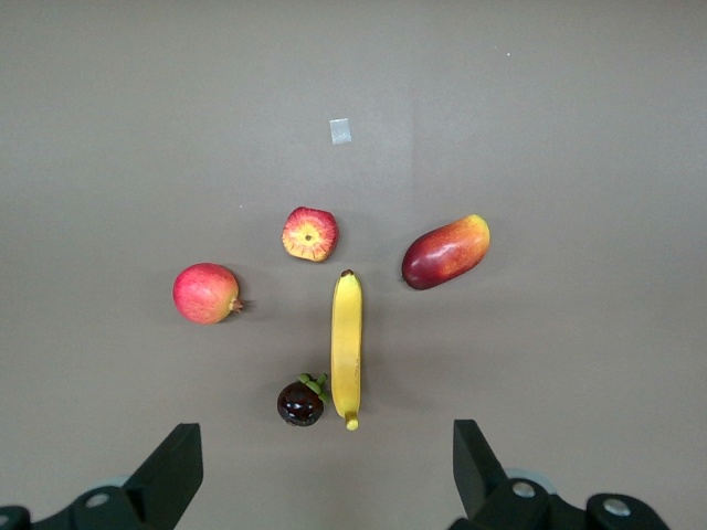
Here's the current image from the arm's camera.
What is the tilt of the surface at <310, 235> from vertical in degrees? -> 86
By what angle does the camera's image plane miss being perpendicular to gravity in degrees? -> 8
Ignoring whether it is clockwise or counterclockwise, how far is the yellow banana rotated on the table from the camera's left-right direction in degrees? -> 89
